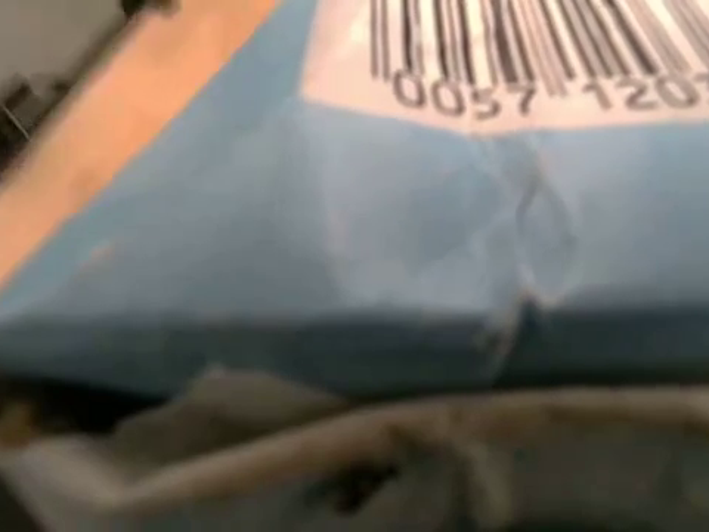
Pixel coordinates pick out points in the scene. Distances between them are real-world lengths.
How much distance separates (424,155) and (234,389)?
37mm

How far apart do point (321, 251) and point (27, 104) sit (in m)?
0.512

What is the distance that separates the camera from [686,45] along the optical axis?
0.067m

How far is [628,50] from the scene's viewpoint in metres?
0.068

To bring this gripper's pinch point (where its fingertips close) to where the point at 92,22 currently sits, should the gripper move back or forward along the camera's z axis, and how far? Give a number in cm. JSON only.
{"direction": "forward", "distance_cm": 42.4}

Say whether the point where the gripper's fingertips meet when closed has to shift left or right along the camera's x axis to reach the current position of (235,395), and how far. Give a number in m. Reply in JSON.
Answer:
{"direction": "left", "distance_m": 0.034}

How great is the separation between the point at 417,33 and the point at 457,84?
14 millimetres

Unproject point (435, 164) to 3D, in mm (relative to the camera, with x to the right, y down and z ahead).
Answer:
(10, -13, 60)

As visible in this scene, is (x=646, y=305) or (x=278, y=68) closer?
(x=646, y=305)

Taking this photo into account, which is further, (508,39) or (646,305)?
(508,39)

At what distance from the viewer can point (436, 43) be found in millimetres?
72

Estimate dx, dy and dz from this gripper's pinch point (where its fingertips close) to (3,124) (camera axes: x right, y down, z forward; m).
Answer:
(-0.313, -0.138, 0.318)

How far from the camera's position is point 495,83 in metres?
0.066

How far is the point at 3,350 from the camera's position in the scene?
0.059 meters

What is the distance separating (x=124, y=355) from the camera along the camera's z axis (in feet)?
0.190

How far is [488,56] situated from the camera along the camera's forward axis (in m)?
0.070

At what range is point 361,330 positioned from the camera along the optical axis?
53mm

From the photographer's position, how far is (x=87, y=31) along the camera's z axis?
52.4 cm

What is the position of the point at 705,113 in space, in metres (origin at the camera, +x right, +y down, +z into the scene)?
(0.046, -0.020, 0.059)

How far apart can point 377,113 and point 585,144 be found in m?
0.027

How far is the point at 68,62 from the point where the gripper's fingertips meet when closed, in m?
0.543

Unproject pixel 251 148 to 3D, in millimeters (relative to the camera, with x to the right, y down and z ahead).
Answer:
(-13, -15, 64)

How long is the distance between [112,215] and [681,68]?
8.1cm
